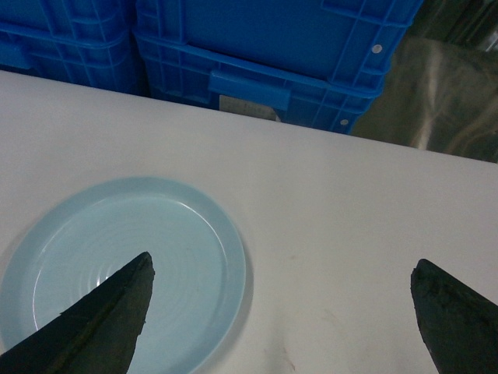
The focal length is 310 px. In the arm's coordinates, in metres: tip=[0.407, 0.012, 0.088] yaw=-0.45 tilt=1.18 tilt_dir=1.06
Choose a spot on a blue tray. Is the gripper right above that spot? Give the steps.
Blue tray: at (167, 241)
Spot straight below the gripper: (233, 358)
Error right in the image ~ -0.065 m
Error up in the image ~ 0.091 m
Image right, in the arm's axes = (cos(yaw), sin(yaw)) = (cos(-0.45), sin(-0.45)) = (0.900, -0.435)
Image up, in the arm's axes = (-sin(yaw), cos(yaw)) = (0.435, 0.900)
Move = error right * image right + error up * image up = -0.065 * (0.900, -0.435) + 0.091 * (0.435, 0.900) = (-0.019, 0.110) m
New position = tip + move = (0.407, 0.012) + (-0.019, 0.110) = (0.388, 0.122) m
Distance to move = sqrt((-0.019)**2 + 0.110**2) = 0.112 m
Lined up (within 0.02 m)? 0.112 >= 0.02, so no
